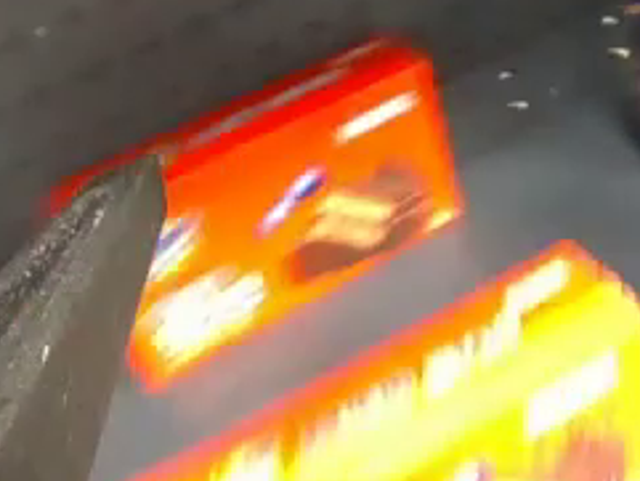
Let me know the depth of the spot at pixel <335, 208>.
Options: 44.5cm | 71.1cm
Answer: 44.5cm
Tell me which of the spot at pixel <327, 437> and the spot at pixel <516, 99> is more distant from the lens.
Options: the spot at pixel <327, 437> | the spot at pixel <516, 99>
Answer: the spot at pixel <516, 99>
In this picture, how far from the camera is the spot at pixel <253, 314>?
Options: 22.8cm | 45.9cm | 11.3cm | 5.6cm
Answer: 45.9cm
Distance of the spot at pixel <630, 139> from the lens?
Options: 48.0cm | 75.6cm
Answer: 48.0cm
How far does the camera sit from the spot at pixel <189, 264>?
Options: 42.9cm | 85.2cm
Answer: 42.9cm
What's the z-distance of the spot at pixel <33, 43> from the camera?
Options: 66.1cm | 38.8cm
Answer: 38.8cm
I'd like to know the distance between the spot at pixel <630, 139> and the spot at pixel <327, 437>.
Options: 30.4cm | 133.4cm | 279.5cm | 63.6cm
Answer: 30.4cm
